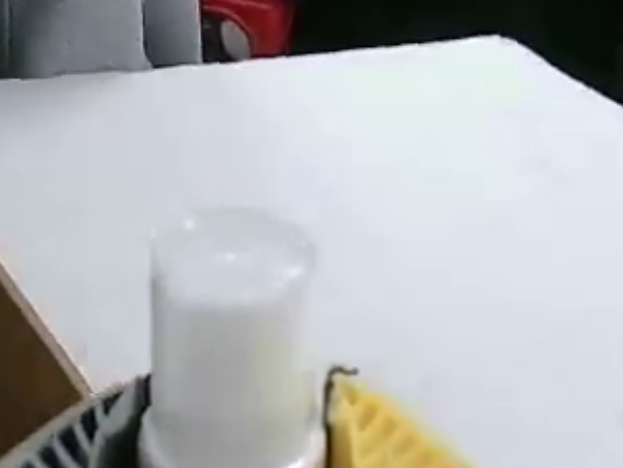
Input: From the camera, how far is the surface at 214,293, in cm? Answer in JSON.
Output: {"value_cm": 10.3}
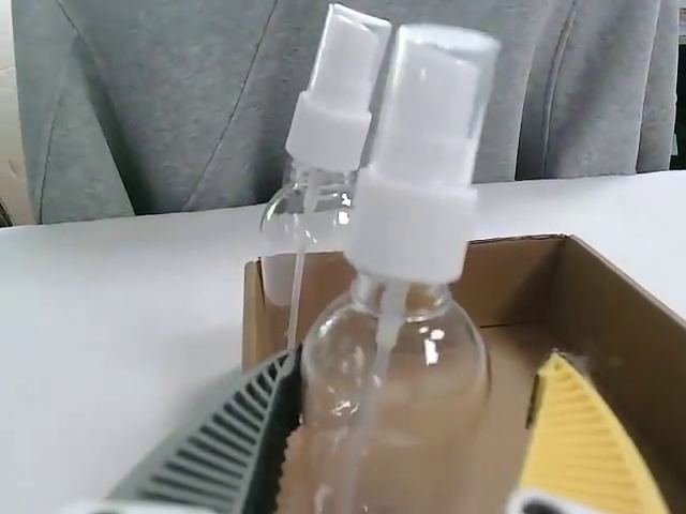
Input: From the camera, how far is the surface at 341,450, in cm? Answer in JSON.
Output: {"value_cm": 10.7}
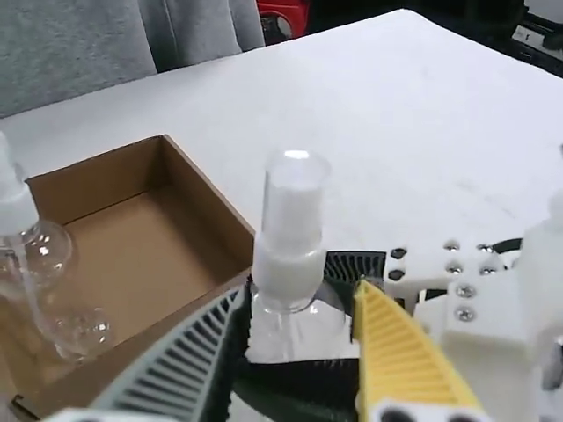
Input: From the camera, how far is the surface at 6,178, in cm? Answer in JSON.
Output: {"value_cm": 18.2}
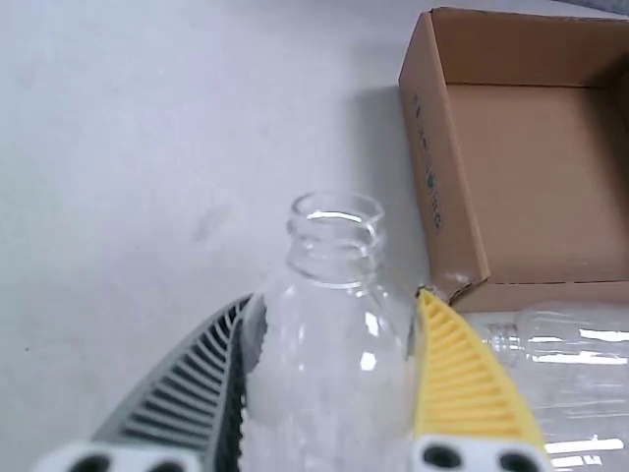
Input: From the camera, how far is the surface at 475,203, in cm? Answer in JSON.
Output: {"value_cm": 26.8}
